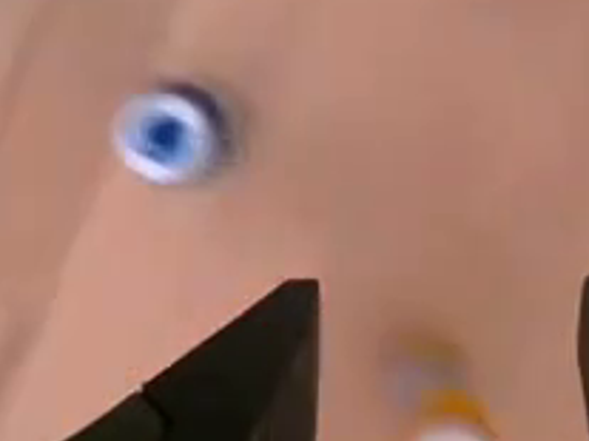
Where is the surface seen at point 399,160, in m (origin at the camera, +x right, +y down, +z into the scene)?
(0.044, -0.025, 0.380)

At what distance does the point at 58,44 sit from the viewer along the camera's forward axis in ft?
1.213

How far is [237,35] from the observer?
371 millimetres

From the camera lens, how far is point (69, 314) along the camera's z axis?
0.386 m

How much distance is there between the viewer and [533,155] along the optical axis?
0.381m

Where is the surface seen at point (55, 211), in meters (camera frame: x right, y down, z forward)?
(-0.096, -0.004, 0.380)

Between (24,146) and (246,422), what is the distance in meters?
0.317

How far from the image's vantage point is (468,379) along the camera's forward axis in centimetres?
39.6

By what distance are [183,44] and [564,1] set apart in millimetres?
158

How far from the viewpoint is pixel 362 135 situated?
37.8 centimetres

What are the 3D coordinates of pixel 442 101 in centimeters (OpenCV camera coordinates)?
(6.2, -5.0, 37.7)

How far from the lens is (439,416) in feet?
1.045

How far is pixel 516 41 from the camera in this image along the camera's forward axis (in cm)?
37.4

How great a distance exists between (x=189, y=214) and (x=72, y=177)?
1.94 inches

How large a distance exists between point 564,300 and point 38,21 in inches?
9.70

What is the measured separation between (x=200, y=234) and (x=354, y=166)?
6.9 centimetres

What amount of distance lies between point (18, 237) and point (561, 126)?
0.229m

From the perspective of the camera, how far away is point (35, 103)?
0.373 m
